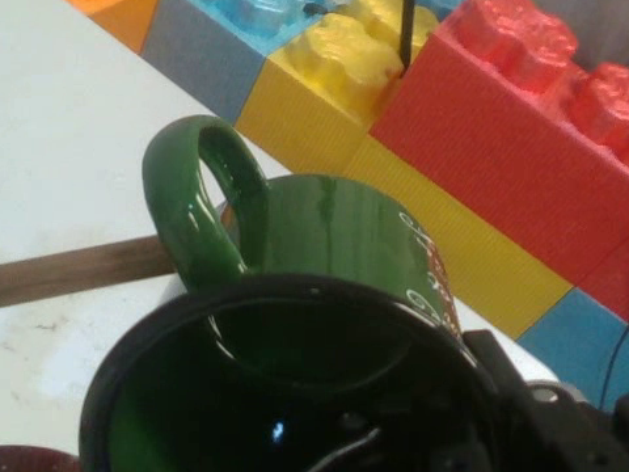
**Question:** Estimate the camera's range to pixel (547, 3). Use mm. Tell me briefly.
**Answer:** The camera is 999 mm from pixel (547, 3).

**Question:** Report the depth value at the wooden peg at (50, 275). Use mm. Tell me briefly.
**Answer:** 167 mm.

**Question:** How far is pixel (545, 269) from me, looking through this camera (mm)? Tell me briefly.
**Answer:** The camera is 913 mm from pixel (545, 269).

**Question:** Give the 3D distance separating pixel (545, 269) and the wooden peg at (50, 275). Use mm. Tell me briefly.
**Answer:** 813 mm

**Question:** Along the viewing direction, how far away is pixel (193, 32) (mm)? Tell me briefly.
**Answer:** Looks like 960 mm.

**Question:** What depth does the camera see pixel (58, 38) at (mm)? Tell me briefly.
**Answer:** It's 647 mm away.

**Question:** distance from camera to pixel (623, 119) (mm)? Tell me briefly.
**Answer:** Depth: 811 mm.

